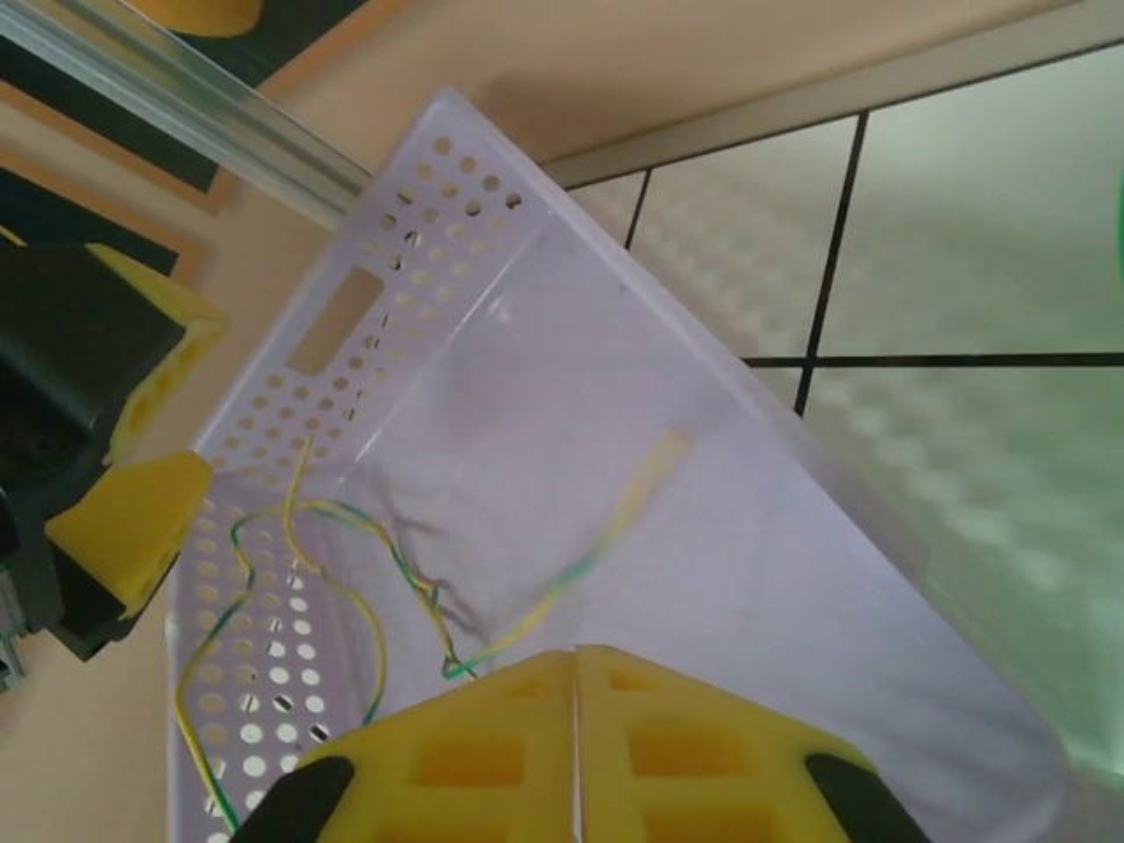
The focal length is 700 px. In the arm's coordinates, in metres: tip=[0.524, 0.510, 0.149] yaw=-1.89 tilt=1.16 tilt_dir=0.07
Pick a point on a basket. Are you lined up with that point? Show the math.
Basket: at (489, 404)
Spot straight below the gripper: (902, 755)
Error right in the image: about -0.151 m
Error up in the image: about 0.167 m
Image right, in the arm's axes = (cos(yaw), sin(yaw)) = (cos(-1.89), sin(-1.89)) = (-0.314, -0.949)
Image up, in the arm's axes = (-sin(yaw), cos(yaw)) = (0.949, -0.314)
Move = error right * image right + error up * image up = -0.151 * (-0.314, -0.949) + 0.167 * (0.949, -0.314) = (0.206, 0.091) m
New position = tip + move = (0.524, 0.510) + (0.206, 0.091) = (0.730, 0.601) m
Length of the move = sqrt(0.206^2 + 0.091^2) = 0.225 m
Lined up (within 0.02 m)? 0.225 >= 0.02, so no
